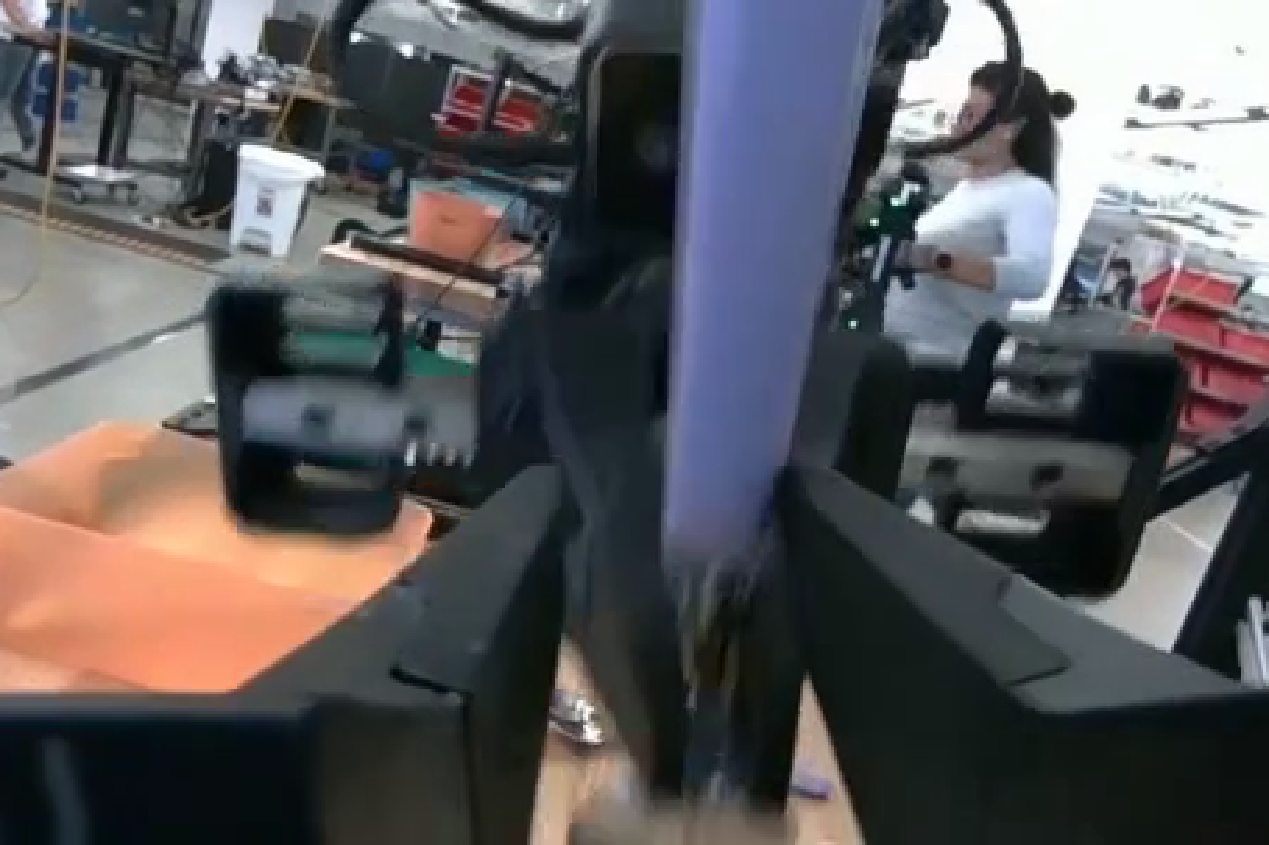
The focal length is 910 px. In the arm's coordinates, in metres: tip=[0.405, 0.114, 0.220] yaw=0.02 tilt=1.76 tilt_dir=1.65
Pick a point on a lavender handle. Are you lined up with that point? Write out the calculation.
Lavender handle: pixel (740, 511)
Where the gripper would land, going straight down: (658, 594)
Offset right in the image ~ 0.006 m
Offset up in the image ~ -0.003 m
Image right, in the arm's axes = (cos(yaw), sin(yaw)) = (cos(0.02), sin(0.02)) = (1.000, 0.020)
Image up, in the arm's axes = (-sin(yaw), cos(yaw)) = (-0.020, 1.000)
Move = offset right * image right + offset up * image up = 0.006 * (1.000, 0.020) + (-0.003) * (-0.020, 1.000) = (0.006, -0.003) m
New position = tip + move = (0.405, 0.114) + (0.006, -0.003) = (0.411, 0.111) m
Distance to move = sqrt(0.006**2 + (-0.003)**2) = 0.007 m
Lined up (within 0.02 m)? 0.007 < 0.02, so yes
